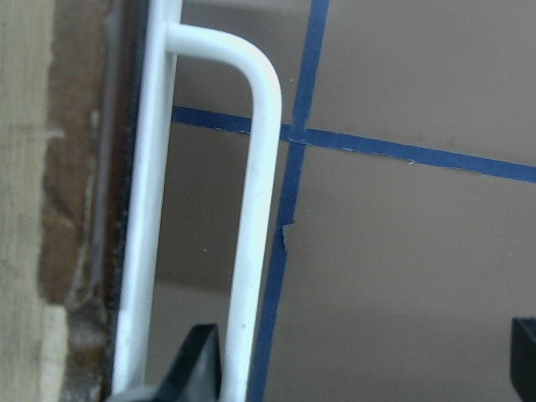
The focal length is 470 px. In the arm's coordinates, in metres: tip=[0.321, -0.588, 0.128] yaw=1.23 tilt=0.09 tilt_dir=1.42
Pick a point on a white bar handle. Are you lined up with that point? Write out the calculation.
White bar handle: at (170, 38)
Going straight down, the gripper lands at: (329, 238)
Error right in the picture ≈ -0.055 m
Error up in the picture ≈ 0.096 m
Picture right, in the arm's axes = (cos(yaw), sin(yaw)) = (cos(1.23), sin(1.23)) = (0.334, 0.942)
Picture up, in the arm's axes = (-sin(yaw), cos(yaw)) = (-0.942, 0.334)
Move = error right × picture right + error up × picture up = -0.055 × (0.334, 0.942) + 0.096 × (-0.942, 0.334) = (-0.109, -0.020) m
New position = tip + move = (0.321, -0.588) + (-0.109, -0.020) = (0.212, -0.608) m
Length of the move = √((-0.109)² + (-0.020)²) = 0.111 m
Lined up (within 0.02 m)? 0.111 ≥ 0.02, so no
